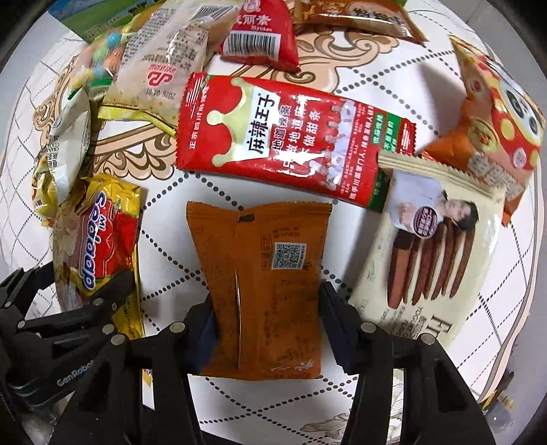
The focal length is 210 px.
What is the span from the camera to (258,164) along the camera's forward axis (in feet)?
0.400

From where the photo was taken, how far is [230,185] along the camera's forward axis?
14.8 centimetres

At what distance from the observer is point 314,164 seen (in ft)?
0.384

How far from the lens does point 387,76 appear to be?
12.1 centimetres

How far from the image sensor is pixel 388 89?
0.403 ft

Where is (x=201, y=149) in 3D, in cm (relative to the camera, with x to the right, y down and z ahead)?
(-4.2, -4.8, 11.5)

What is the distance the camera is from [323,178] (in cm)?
11.5

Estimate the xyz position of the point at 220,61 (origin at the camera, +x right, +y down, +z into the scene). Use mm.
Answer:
(-45, -146, 136)

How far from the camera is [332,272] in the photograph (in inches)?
5.63

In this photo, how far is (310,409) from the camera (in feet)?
0.512

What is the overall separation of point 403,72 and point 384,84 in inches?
1.23

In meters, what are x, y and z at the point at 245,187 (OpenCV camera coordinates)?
(-0.019, -0.030, 0.146)

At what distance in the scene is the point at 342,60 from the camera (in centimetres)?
12.5
